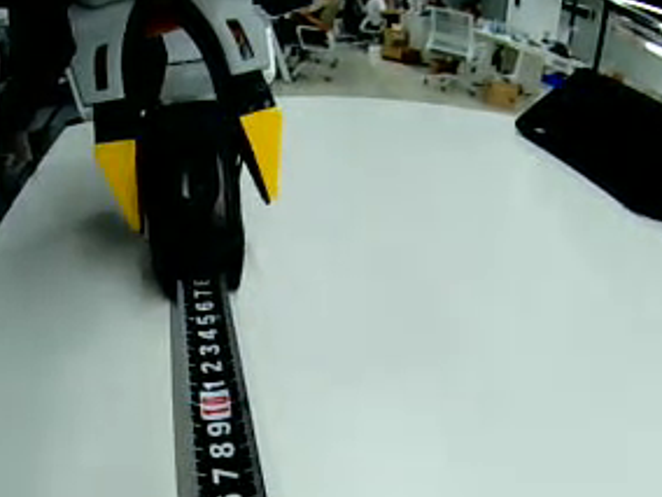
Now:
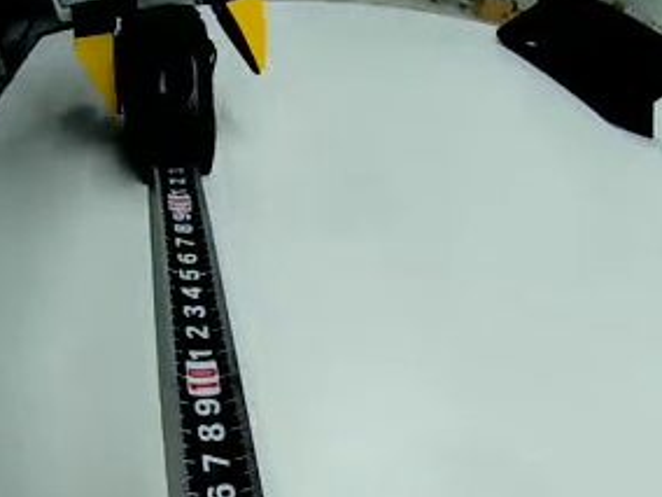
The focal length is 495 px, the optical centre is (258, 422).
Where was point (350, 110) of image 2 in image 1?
[376, 214]
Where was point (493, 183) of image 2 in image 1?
[522, 287]
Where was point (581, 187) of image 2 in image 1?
[607, 283]
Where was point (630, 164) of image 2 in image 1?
[650, 250]
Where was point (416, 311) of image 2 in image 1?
[452, 436]
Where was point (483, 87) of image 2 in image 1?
[504, 182]
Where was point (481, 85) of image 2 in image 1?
[502, 180]
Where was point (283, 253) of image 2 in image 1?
[314, 374]
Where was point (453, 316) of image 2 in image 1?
[490, 438]
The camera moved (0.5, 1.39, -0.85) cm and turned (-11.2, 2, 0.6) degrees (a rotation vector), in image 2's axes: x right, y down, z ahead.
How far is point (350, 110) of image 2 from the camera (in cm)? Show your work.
In image 1: (376, 214)
Lens distortion: too large to triangulate
Depth ≈ 27.2 cm
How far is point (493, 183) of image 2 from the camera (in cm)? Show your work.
In image 1: (522, 287)
Lens distortion: too large to triangulate
Depth ≈ 23.9 cm
